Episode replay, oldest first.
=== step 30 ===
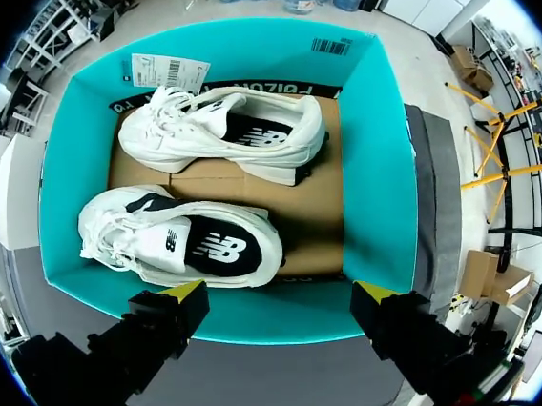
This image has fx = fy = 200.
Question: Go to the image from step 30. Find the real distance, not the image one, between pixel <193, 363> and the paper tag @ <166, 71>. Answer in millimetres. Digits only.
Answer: 467

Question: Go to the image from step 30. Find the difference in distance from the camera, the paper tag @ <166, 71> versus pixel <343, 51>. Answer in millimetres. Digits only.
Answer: 29

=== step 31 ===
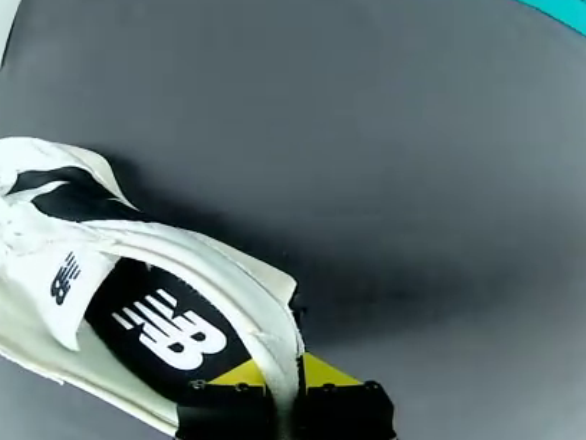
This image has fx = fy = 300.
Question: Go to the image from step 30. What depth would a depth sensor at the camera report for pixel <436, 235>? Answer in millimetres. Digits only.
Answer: 276

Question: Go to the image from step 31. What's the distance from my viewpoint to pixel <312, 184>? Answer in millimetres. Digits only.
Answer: 209

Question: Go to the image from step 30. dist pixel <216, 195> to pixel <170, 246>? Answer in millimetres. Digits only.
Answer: 113

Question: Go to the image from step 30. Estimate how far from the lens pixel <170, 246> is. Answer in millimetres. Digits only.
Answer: 172

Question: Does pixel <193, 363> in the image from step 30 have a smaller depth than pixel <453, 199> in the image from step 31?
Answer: No

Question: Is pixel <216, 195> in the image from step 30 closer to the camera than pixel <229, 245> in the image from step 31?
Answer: No

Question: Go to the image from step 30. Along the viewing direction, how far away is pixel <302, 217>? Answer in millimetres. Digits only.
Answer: 268

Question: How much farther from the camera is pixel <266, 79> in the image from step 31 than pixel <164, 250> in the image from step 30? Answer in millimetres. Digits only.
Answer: 36

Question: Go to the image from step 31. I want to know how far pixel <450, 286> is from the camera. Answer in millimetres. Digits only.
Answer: 211

